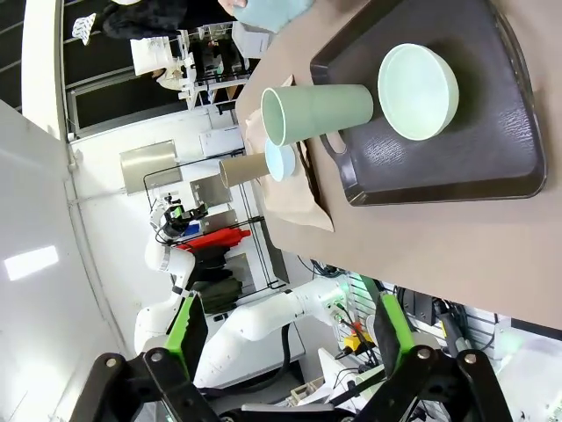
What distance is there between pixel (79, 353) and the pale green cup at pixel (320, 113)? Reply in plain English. The Euclidean distance from pixel (79, 353) to the pale green cup at pixel (320, 113) measures 371.3 cm.
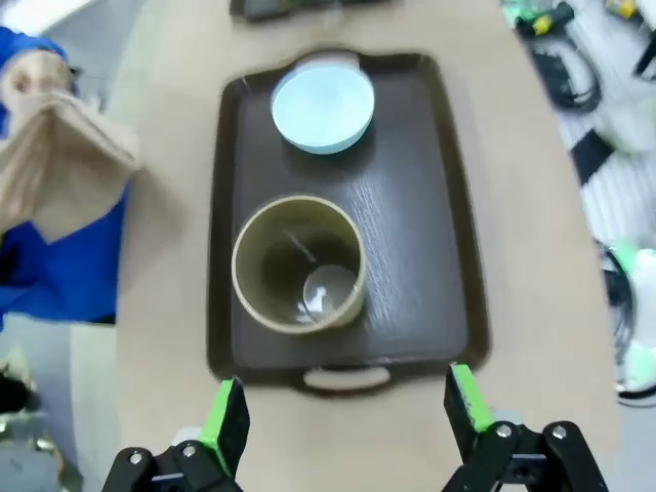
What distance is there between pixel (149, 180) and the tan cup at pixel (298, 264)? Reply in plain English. The Euclidean distance from pixel (149, 180) to the tan cup at pixel (298, 264) measures 27.5 cm.
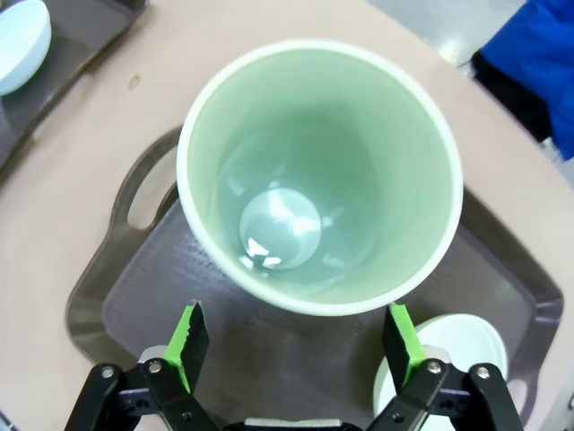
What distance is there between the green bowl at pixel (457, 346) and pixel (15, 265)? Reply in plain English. The Euclidean distance from the green bowl at pixel (457, 346) to pixel (15, 265) measures 38.7 cm.
